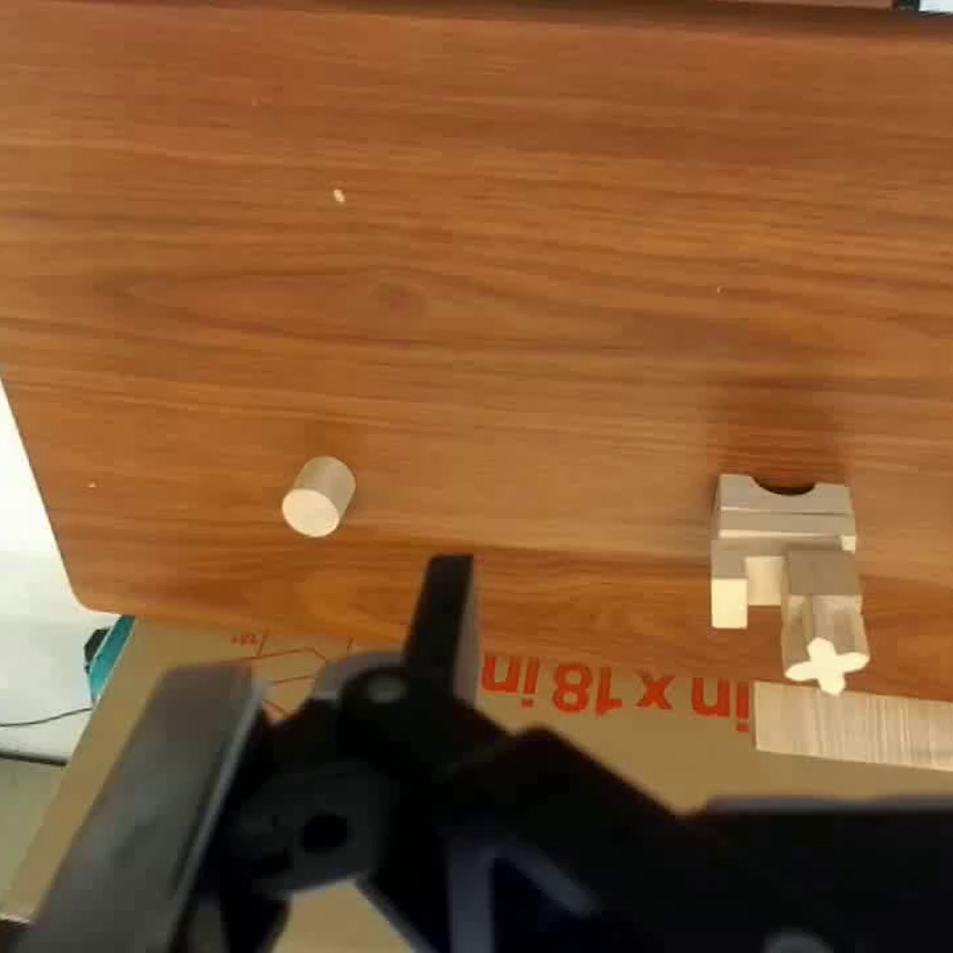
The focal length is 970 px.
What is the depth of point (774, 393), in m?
0.442
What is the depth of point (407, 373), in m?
0.456
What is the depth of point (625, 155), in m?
0.388
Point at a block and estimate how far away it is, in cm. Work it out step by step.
Pixel: (741, 494)
Edges: (718, 491), (850, 497)
Size in pixels = sqrt((850 - 718)^2 + (497 - 491)^2) = 132 px
Actual size: about 6.2 cm
Depth = focal length * actual size / size in pixels = 970 * 6.2 / 132 = 45.6 cm
